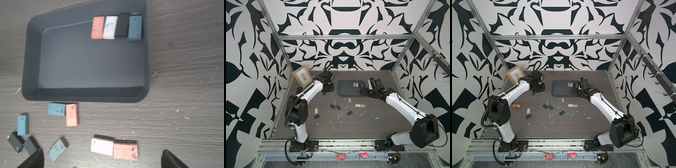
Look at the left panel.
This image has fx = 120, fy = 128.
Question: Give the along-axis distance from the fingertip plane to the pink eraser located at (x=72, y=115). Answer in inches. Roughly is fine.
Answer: 6 inches more.

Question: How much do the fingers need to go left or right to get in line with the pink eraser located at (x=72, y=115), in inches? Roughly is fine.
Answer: Around 3 inches left.

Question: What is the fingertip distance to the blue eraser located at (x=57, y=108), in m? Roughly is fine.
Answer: Close to 0.21 metres.

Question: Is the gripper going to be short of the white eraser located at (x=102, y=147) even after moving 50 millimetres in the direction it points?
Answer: yes

